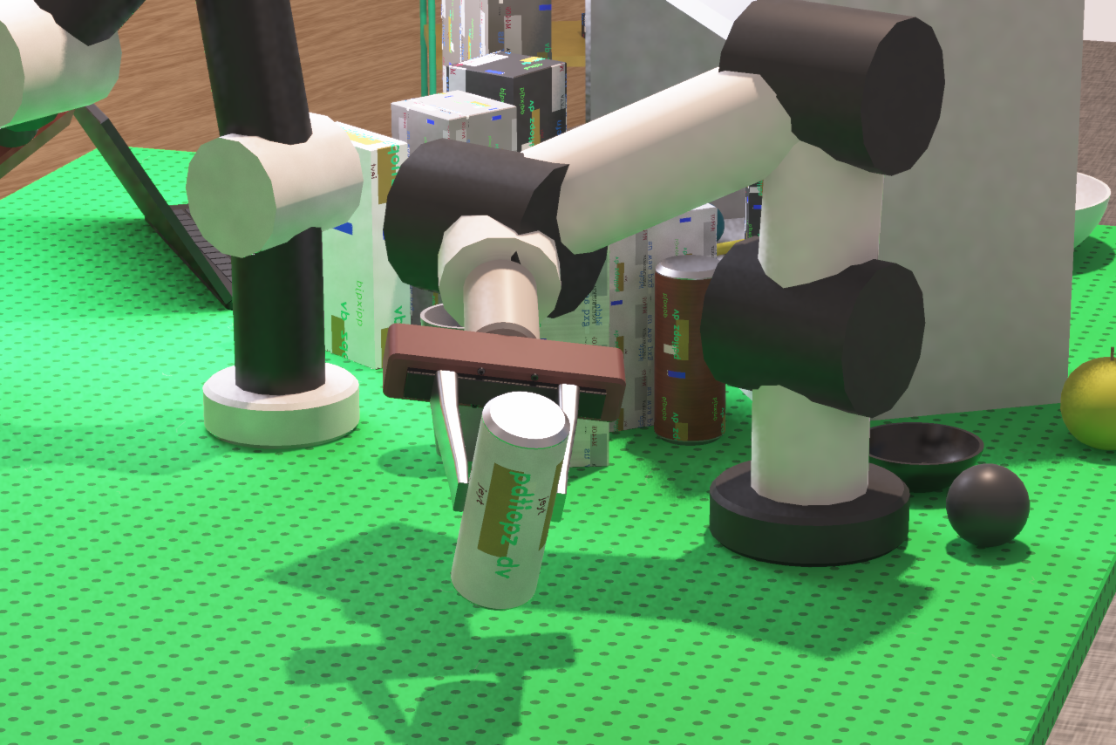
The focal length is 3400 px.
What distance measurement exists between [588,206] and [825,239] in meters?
0.158

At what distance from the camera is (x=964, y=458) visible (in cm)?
239.5

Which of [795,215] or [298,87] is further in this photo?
[298,87]

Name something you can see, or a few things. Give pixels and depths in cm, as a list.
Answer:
- can (681, 357): 249.1 cm
- ball (988, 505): 228.1 cm

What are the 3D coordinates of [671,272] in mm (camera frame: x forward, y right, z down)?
(2478, 83, -73)

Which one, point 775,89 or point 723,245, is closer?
point 775,89

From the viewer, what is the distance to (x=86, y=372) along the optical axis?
268.9cm

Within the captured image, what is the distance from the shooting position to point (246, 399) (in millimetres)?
2510

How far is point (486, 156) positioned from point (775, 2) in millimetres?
218

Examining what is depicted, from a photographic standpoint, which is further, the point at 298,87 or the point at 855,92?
the point at 298,87

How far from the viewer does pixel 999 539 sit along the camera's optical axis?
7.522 feet

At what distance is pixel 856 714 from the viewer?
204.5cm

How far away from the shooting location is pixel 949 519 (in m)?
2.308

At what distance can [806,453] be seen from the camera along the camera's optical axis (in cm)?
228.0

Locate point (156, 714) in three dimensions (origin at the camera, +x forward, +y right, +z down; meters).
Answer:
(2.048, -0.242, 0.206)

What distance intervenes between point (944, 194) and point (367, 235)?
0.457m

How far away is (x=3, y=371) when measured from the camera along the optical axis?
105.98 inches

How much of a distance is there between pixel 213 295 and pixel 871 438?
2.255 ft
